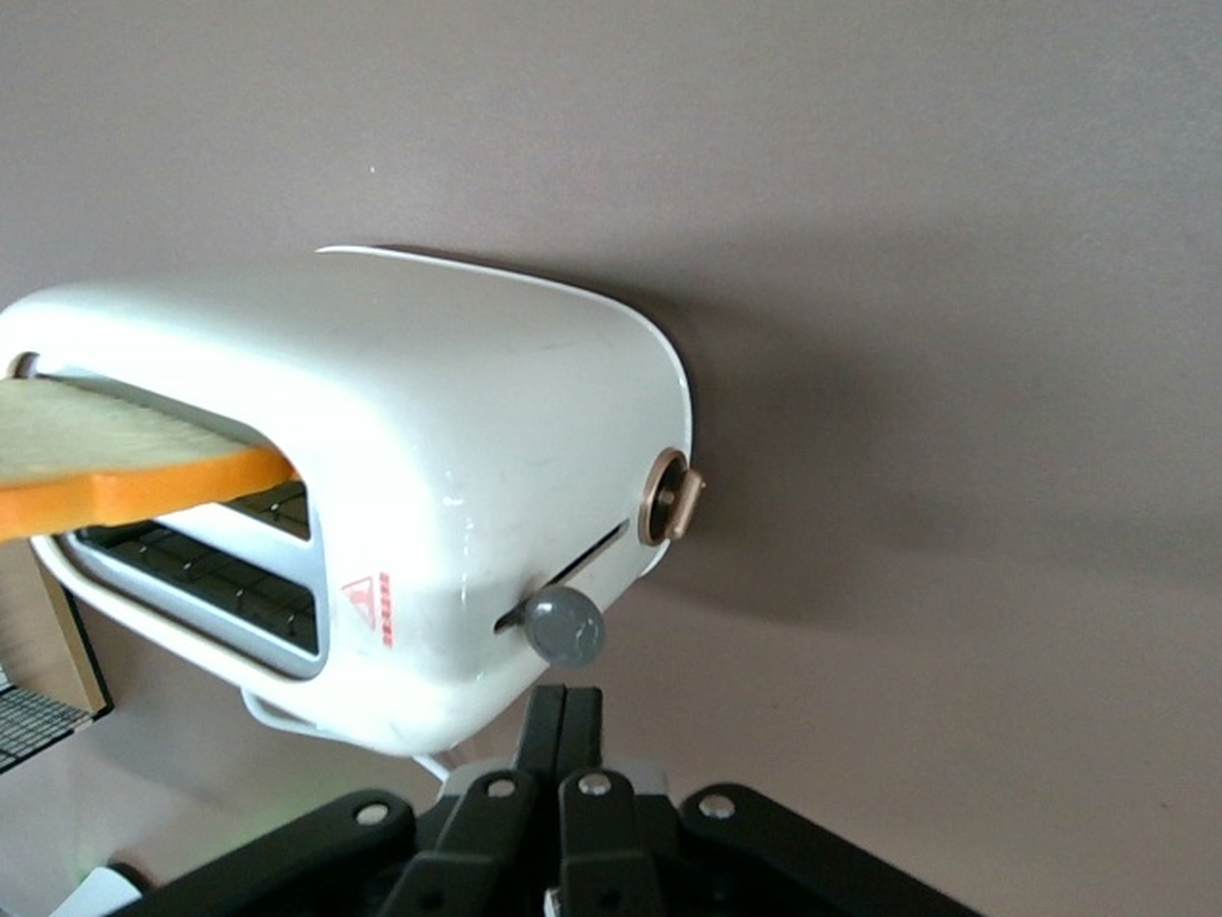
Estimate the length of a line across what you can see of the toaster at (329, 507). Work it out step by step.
True size ≈ 26.4 cm
Endpoints: (36, 549), (688, 456)
Size in pixels = √((688 - 36)² + (549 - 456)²) = 659 px
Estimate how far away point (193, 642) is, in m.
0.255
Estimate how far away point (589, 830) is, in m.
0.099
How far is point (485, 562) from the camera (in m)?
0.197
